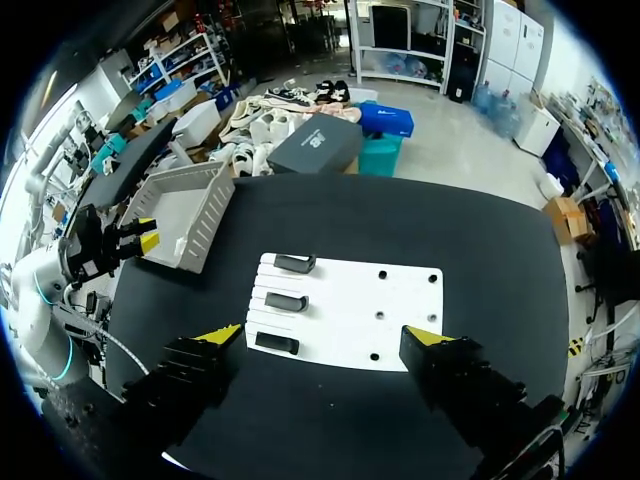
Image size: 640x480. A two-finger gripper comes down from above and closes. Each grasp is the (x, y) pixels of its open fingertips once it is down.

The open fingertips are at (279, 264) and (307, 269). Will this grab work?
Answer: No

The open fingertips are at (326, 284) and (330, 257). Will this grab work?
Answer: No

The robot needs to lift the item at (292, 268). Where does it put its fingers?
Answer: [[295, 280], [300, 255]]

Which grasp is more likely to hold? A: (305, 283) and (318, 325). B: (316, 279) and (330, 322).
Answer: A

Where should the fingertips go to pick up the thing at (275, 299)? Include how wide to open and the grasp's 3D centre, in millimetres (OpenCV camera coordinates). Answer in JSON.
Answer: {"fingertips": [[287, 318], [292, 291]], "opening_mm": 42, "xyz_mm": [-50, 79, 302]}

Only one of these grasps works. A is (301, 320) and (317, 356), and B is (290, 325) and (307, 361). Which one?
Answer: B

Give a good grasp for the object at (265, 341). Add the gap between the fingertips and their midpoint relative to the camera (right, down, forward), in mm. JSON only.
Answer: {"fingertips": [[278, 356], [283, 329]], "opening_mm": 42, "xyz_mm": [-62, 132, 278]}

